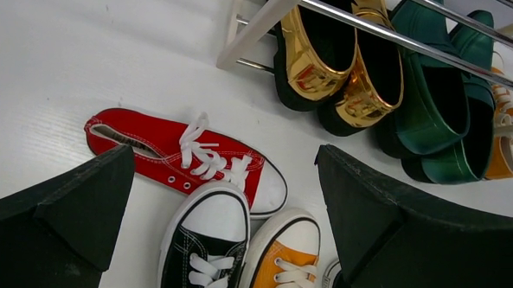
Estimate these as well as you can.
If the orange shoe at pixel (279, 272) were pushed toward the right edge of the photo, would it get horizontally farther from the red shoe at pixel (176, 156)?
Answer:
Yes.
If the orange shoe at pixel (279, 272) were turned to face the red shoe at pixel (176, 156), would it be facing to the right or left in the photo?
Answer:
Left.
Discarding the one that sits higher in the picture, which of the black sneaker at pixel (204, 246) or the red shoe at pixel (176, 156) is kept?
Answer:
The black sneaker.
